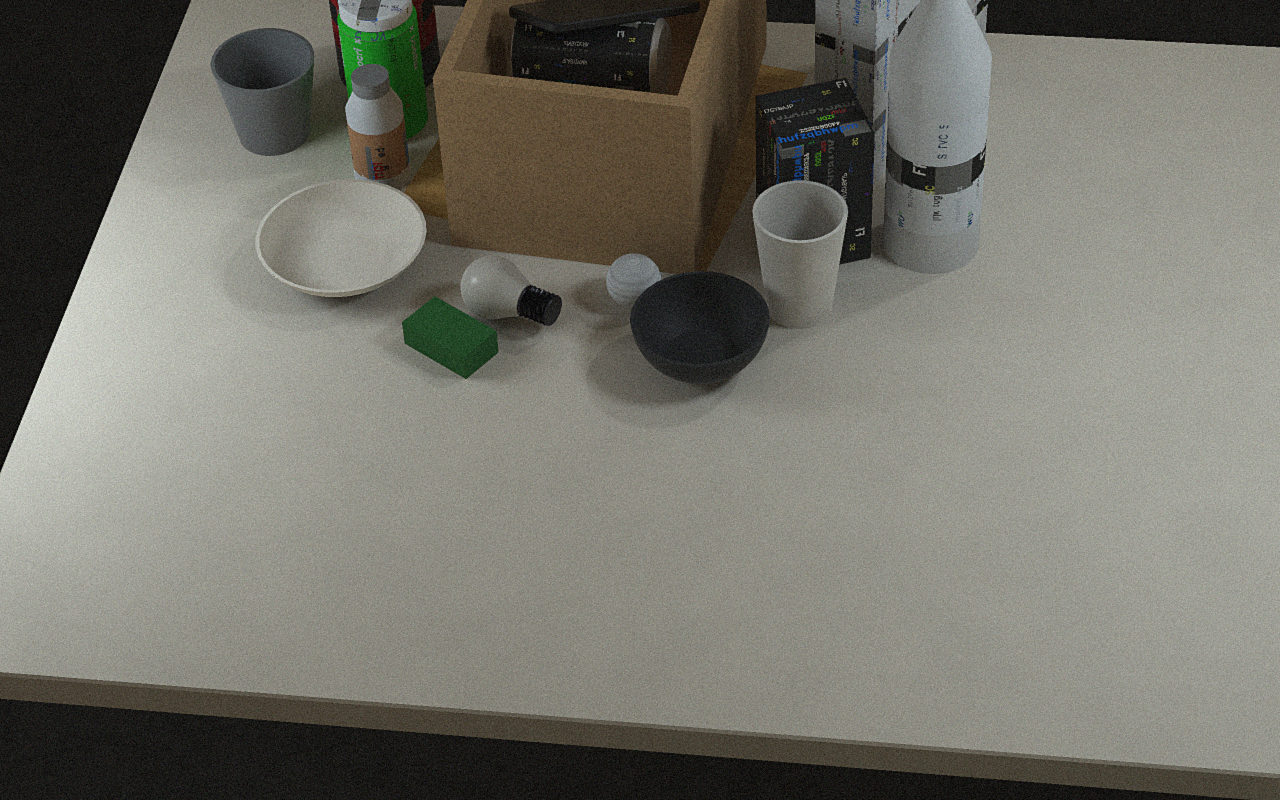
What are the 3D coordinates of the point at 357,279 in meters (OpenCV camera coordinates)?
(-0.224, -0.095, 2.173)

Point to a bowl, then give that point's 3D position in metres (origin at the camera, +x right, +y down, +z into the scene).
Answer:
(700,326), at (0.047, -0.057, 2.117)

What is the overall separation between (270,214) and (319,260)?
5.4cm

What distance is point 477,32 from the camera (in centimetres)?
214.8

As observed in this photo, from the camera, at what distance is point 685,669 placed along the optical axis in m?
1.884

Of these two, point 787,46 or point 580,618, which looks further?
point 787,46

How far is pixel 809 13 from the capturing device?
354.8 cm

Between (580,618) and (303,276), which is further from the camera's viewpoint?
(303,276)

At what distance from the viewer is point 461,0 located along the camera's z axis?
3.594 m

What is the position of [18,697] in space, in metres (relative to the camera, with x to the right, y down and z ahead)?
(-0.435, 0.208, 1.918)

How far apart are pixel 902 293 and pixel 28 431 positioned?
680 millimetres

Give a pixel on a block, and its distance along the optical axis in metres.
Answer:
[450, 337], 2.094 metres

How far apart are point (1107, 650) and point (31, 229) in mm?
1804

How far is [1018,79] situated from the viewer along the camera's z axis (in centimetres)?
233.0

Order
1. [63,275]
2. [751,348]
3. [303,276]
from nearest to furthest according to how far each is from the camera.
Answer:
[751,348], [303,276], [63,275]

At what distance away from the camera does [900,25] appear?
2163 millimetres

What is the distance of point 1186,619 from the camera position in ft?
6.233

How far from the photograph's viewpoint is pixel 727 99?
7.247ft

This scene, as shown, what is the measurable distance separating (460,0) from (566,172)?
5.003 ft
